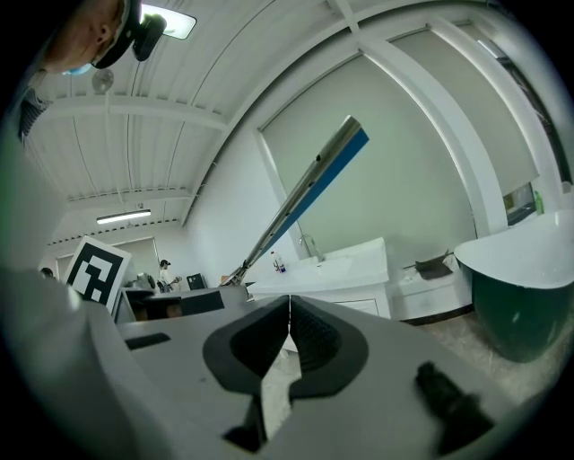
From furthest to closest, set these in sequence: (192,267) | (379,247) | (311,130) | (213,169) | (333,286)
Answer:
(192,267) → (213,169) → (311,130) → (379,247) → (333,286)

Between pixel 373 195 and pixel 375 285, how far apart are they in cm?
82.2

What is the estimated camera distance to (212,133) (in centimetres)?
171.2

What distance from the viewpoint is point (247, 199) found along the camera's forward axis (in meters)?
1.725

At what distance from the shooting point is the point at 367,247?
36.72 inches

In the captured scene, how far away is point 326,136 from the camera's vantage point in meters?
1.188

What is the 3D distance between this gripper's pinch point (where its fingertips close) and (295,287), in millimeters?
736

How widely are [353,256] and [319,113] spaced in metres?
1.454

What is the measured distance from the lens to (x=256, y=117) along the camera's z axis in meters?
1.474

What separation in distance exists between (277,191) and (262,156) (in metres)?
0.491

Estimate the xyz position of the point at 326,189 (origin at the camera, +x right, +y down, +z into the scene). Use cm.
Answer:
(38.0, -39.1, 128.4)

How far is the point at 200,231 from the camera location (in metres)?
3.060

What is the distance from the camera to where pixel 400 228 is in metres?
0.942

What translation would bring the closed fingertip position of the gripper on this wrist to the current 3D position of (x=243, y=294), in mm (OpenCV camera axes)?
(-47, 25, 42)

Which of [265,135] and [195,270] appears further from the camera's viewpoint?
[195,270]

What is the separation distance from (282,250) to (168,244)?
13.769ft

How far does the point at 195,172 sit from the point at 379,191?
3131 mm

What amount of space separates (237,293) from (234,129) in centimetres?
239.1

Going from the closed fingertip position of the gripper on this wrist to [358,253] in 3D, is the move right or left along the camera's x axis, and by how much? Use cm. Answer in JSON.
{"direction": "right", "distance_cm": 54.0}

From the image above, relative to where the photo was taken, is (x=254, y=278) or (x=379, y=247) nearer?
(x=379, y=247)

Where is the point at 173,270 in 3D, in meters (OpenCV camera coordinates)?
(-3.469, 1.273, 3.283)

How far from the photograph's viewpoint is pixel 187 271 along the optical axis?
3567 mm

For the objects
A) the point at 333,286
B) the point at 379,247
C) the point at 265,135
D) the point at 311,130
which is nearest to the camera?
the point at 333,286

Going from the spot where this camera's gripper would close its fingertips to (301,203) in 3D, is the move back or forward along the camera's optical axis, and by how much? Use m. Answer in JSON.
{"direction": "back", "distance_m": 0.028}

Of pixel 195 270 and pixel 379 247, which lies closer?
pixel 379 247

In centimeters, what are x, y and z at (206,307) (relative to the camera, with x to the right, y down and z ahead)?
(-8.0, 7.7, 11.0)

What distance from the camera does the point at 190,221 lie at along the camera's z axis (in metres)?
3.525
